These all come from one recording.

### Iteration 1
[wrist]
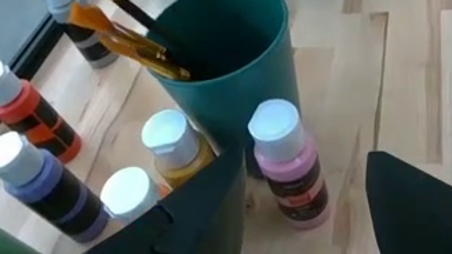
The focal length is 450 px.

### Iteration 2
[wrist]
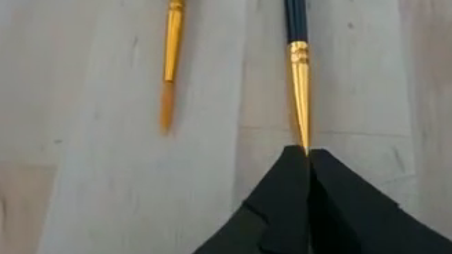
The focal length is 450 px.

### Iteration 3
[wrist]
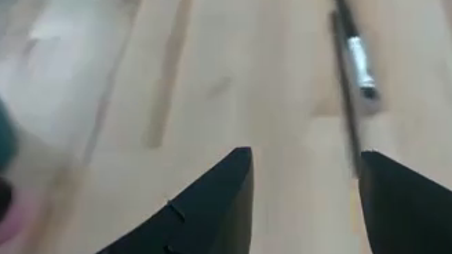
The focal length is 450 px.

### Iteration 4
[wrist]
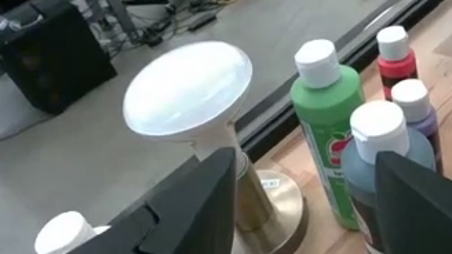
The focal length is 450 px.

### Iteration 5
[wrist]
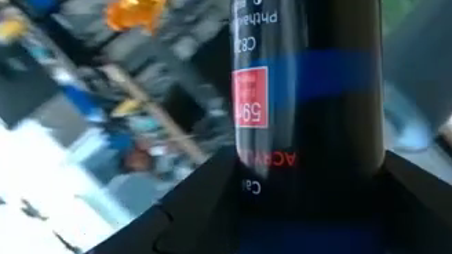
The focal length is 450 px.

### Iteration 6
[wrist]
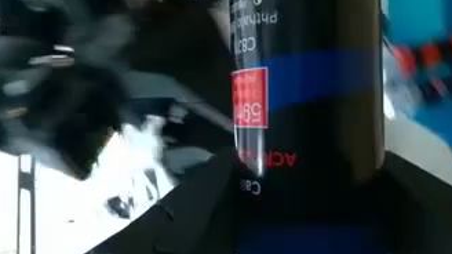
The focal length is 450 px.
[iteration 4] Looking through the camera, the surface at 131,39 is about 116.8 in away.
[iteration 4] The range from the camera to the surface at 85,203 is 76.7 in.
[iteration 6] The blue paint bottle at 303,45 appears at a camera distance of 3.3 in.
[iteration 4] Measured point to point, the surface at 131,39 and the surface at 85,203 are 53.4 in apart.
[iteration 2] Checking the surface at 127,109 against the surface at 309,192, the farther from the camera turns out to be the surface at 127,109.
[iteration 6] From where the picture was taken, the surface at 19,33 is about 11.6 in away.
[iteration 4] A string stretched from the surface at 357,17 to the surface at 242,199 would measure 83.7 in.
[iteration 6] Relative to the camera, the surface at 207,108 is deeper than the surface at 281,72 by 4.9 in.
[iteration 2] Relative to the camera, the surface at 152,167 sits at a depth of 4.5 in.
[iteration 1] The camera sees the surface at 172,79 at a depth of 9.7 in.
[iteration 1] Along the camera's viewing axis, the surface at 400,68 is 13.6 in out.
